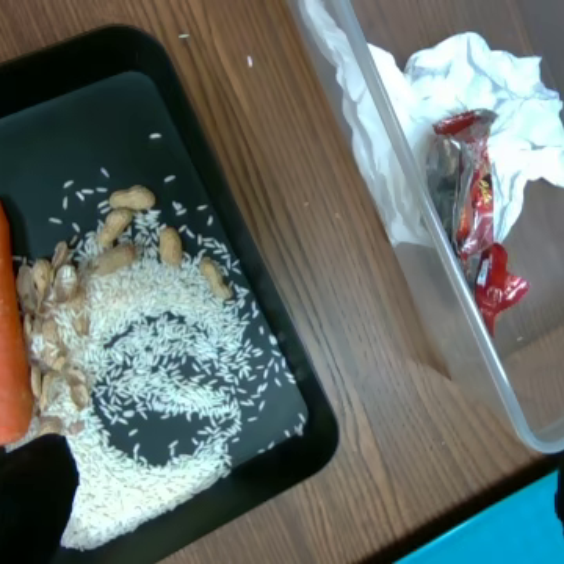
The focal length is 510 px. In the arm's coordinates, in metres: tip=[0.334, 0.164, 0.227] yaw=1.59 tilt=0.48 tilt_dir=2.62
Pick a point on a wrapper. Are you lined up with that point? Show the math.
Wrapper: pixel (481, 220)
Where the gripper would land: (222, 320)
Offset right in the picture ~ 0.146 m
Offset up in the picture ~ 0.062 m
Picture right, in the arm's axes = (cos(yaw), sin(yaw)) = (cos(1.59), sin(1.59)) = (-0.019, 1.000)
Picture up, in the arm's axes = (-sin(yaw), cos(yaw)) = (-1.000, -0.019)
Move = offset right * picture right + offset up * picture up = 0.146 * (-0.019, 1.000) + 0.062 * (-1.000, -0.019) = (-0.065, 0.145) m
Goal = tip + move = (0.334, 0.164) + (-0.065, 0.145) = (0.269, 0.309) m
Distance to move = sqrt((-0.065)**2 + 0.145**2) = 0.159 m
Lined up (within 0.02 m)? 0.159 >= 0.02, so no
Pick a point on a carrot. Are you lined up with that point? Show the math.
Carrot: pixel (0, 320)
Where the gripper would land: (222, 320)
Offset right in the picture ~ -0.118 m
Offset up in the picture ~ 0.004 m
Picture right, in the arm's axes = (cos(yaw), sin(yaw)) = (cos(1.59), sin(1.59)) = (-0.019, 1.000)
Picture up, in the arm's axes = (-sin(yaw), cos(yaw)) = (-1.000, -0.019)
Move = offset right * picture right + offset up * picture up = -0.118 * (-0.019, 1.000) + 0.004 * (-1.000, -0.019) = (-0.002, -0.118) m
Goal = tip + move = (0.334, 0.164) + (-0.002, -0.118) = (0.332, 0.046) m
Distance to move = sqrt((-0.002)**2 + (-0.118)**2) = 0.118 m
Lined up (within 0.02 m)? 0.118 >= 0.02, so no
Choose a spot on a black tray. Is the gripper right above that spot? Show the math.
Black tray: pixel (284, 455)
Where the gripper would land: (222, 320)
Offset right in the picture ~ 0.038 m
Offset up in the picture ~ -0.087 m
Picture right, in the arm's axes = (cos(yaw), sin(yaw)) = (cos(1.59), sin(1.59)) = (-0.019, 1.000)
Picture up, in the arm's axes = (-sin(yaw), cos(yaw)) = (-1.000, -0.019)
Move = offset right * picture right + offset up * picture up = 0.038 * (-0.019, 1.000) + (-0.087) * (-1.000, -0.019) = (0.086, 0.040) m
Goal = tip + move = (0.334, 0.164) + (0.086, 0.040) = (0.420, 0.204) m
Distance to move = sqrt(0.086**2 + 0.040**2) = 0.095 m
Lined up (within 0.02 m)? 0.095 >= 0.02, so no
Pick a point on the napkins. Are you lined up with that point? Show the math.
Napkins: pixel (489, 79)
Where the gripper would land: (222, 320)
Offset right in the picture ~ 0.169 m
Offset up in the picture ~ 0.157 m
Picture right, in the arm's axes = (cos(yaw), sin(yaw)) = (cos(1.59), sin(1.59)) = (-0.019, 1.000)
Picture up, in the arm's axes = (-sin(yaw), cos(yaw)) = (-1.000, -0.019)
Move = offset right * picture right + offset up * picture up = 0.169 * (-0.019, 1.000) + 0.157 * (-1.000, -0.019) = (-0.160, 0.166) m
Goal = tip + move = (0.334, 0.164) + (-0.160, 0.166) = (0.174, 0.330) m
Distance to move = sqrt((-0.160)**2 + 0.166**2) = 0.231 m
Lined up (within 0.02 m)? 0.231 >= 0.02, so no
